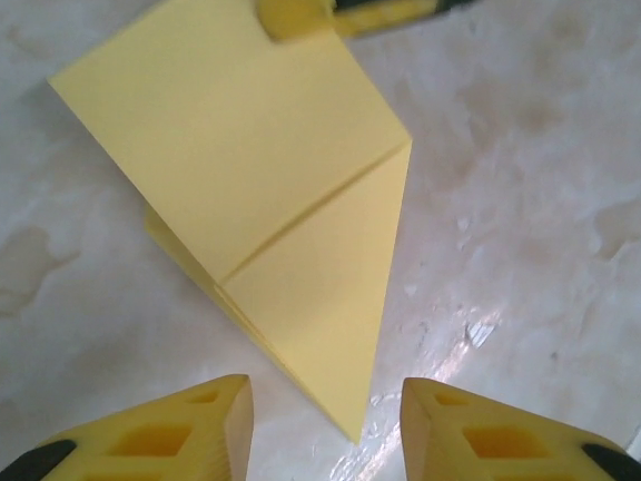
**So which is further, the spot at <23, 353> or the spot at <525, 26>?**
I'd go with the spot at <525, 26>.

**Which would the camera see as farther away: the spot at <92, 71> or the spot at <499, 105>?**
The spot at <499, 105> is deeper.

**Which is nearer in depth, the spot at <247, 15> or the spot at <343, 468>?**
The spot at <247, 15>, I think.

